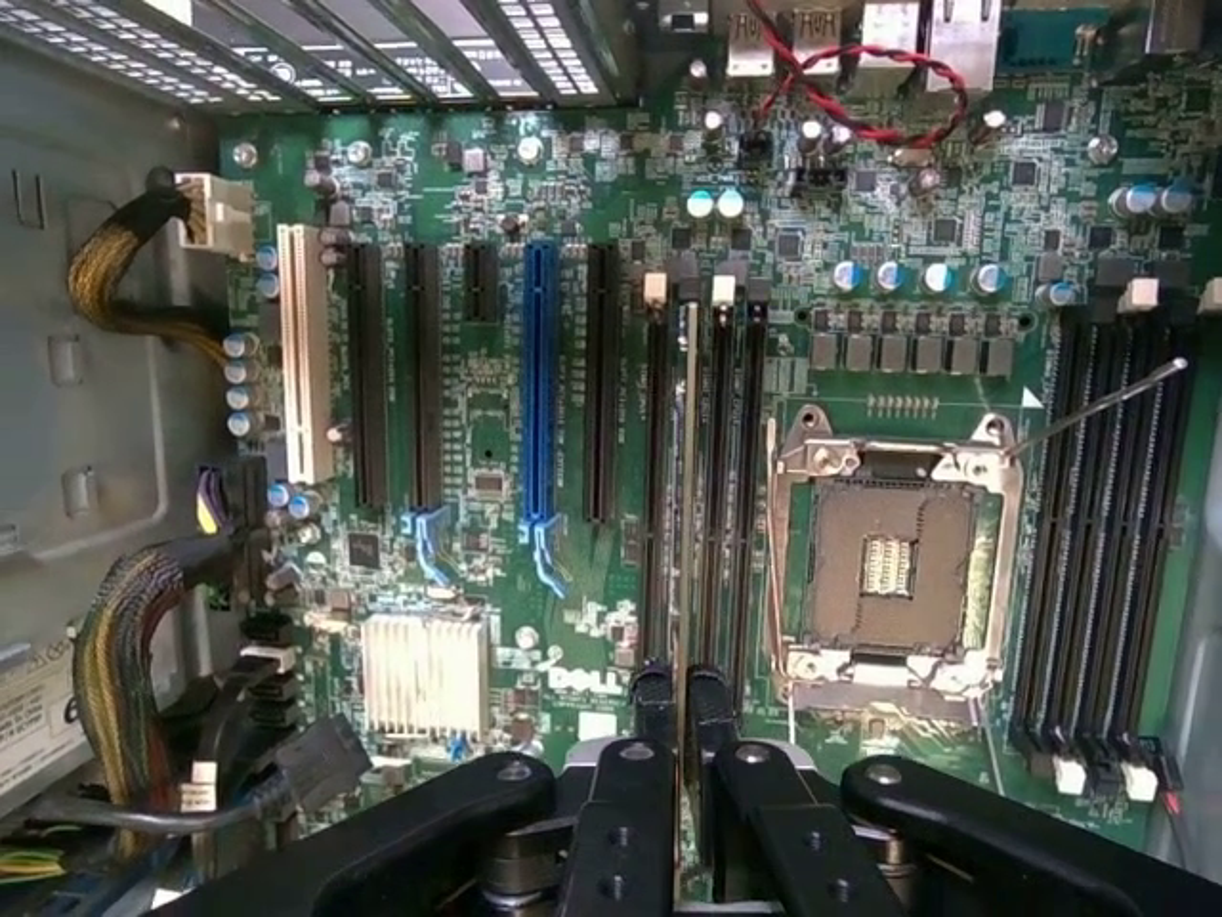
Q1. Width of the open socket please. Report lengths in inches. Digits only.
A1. 3.0

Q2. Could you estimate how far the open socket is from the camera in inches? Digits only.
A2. 9.6

